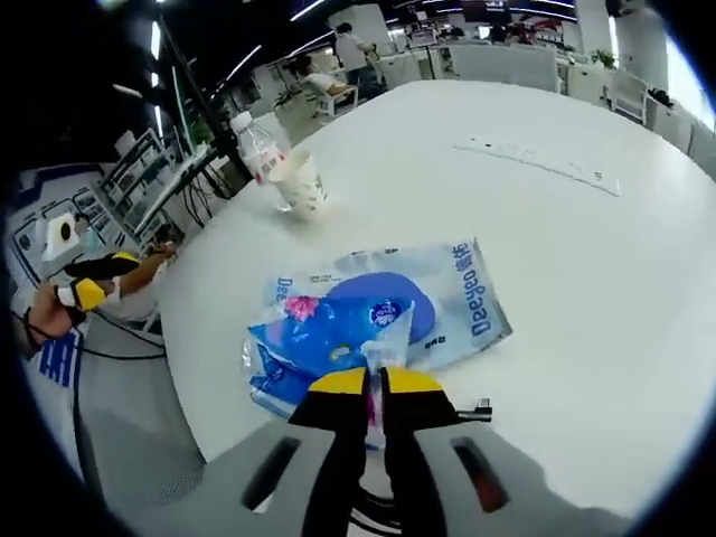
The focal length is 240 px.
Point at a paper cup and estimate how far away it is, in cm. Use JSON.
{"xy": [294, 176], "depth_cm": 26.3}
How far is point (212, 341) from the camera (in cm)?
24.5
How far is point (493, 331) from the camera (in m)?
0.140
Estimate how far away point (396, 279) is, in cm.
20.5
